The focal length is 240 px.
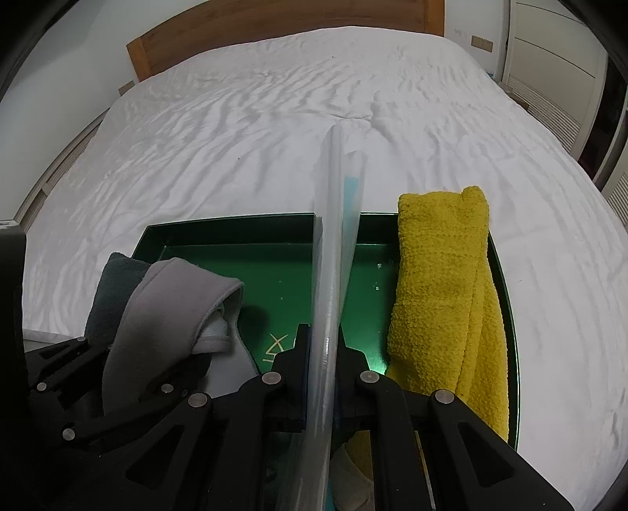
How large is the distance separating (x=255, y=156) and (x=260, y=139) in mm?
34

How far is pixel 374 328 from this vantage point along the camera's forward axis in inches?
5.37

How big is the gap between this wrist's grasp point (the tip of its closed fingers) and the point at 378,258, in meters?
0.067

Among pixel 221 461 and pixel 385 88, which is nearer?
pixel 221 461

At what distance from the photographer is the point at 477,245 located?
0.370 feet

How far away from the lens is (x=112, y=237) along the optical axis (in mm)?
189

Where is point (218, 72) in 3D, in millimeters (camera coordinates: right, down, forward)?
(-288, -603, 535)

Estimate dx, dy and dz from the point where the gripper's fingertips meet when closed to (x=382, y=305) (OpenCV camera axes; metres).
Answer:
(0.042, -0.014, 0.013)

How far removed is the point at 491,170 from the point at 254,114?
297mm

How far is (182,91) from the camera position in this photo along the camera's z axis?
51.5cm

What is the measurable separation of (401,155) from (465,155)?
0.235ft

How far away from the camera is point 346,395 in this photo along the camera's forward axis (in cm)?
7.2

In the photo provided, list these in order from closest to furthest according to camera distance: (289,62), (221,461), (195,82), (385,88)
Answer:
(221,461)
(385,88)
(289,62)
(195,82)

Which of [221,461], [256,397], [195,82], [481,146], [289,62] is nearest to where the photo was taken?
[221,461]

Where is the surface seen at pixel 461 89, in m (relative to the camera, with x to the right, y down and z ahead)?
(0.251, -0.299, 0.268)

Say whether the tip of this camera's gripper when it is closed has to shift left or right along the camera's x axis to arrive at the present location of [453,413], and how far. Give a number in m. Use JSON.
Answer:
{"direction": "right", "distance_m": 0.042}

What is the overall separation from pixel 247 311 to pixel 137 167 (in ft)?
0.955

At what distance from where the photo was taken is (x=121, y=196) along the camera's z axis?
229 mm

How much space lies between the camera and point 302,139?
231 mm

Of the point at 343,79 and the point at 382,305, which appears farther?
the point at 343,79

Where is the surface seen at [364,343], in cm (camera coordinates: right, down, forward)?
(3.0, 4.3, 13.3)

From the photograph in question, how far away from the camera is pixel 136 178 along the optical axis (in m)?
0.245

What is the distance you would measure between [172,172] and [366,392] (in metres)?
0.280

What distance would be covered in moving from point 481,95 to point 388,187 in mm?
332

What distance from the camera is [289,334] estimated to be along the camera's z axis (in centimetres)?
14.0

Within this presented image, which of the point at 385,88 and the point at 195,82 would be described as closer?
the point at 385,88

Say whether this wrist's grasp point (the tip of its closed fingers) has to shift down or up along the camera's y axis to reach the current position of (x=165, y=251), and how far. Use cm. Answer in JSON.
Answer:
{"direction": "up", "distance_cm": 5.1}
